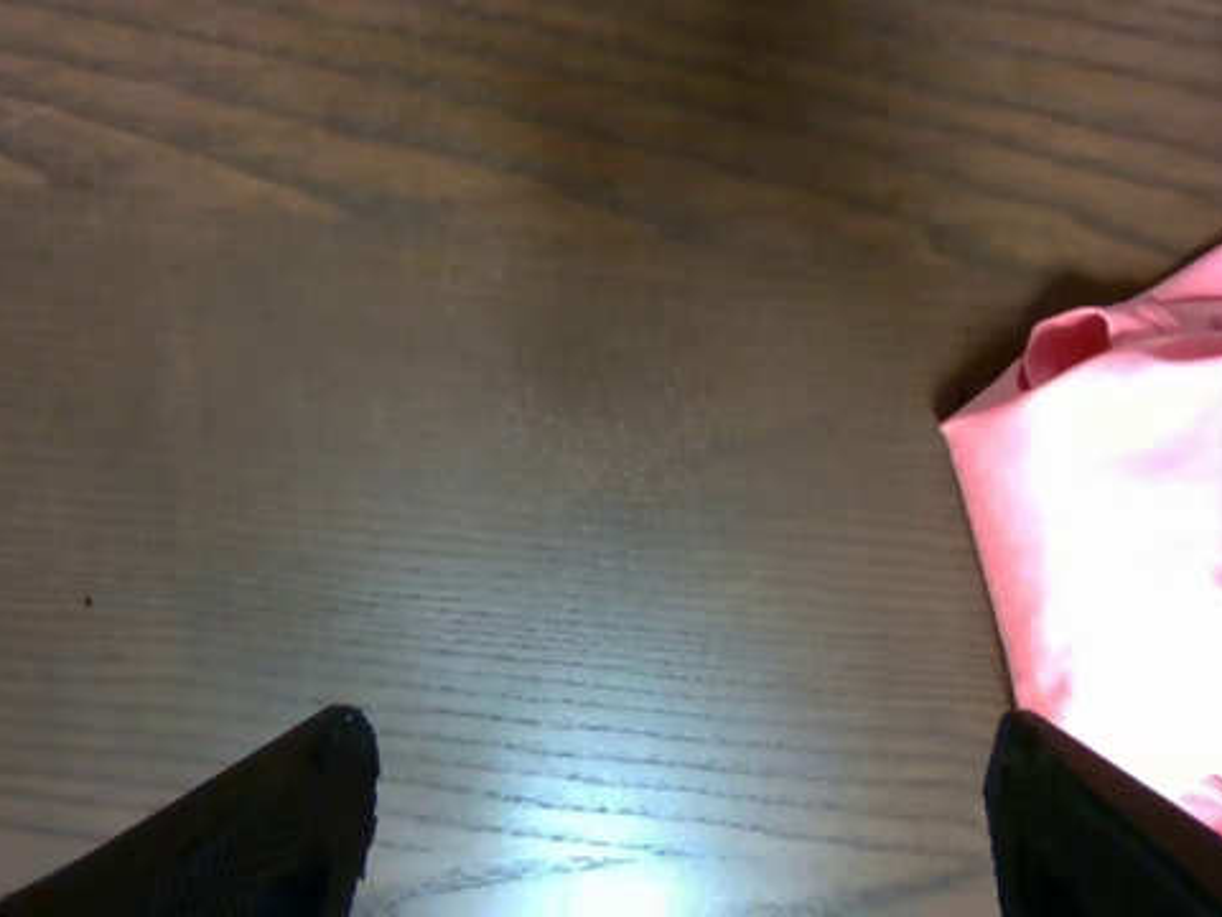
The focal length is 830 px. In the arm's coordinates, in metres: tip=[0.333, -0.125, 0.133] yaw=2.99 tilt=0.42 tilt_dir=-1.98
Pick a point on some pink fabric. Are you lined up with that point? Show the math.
Pink fabric: pixel (1215, 449)
Going straight down, the gripper lands at: (611, 553)
Gap right in the image ~ 0.167 m
Gap up in the image ~ 0.032 m
Image right, in the arm's axes = (cos(yaw), sin(yaw)) = (cos(2.99), sin(2.99)) = (-0.989, 0.151)
Image up, in the arm's axes = (-sin(yaw), cos(yaw)) = (-0.151, -0.989)
Move = gap right * image right + gap up * image up = 0.167 * (-0.989, 0.151) + 0.032 * (-0.151, -0.989) = (-0.170, -0.006) m
New position = tip + move = (0.333, -0.125) + (-0.170, -0.006) = (0.163, -0.131) m
Length of the move = sqrt((-0.170)**2 + (-0.006)**2) = 0.170 m
Lined up (within 0.02 m)? 0.170 >= 0.02, so no
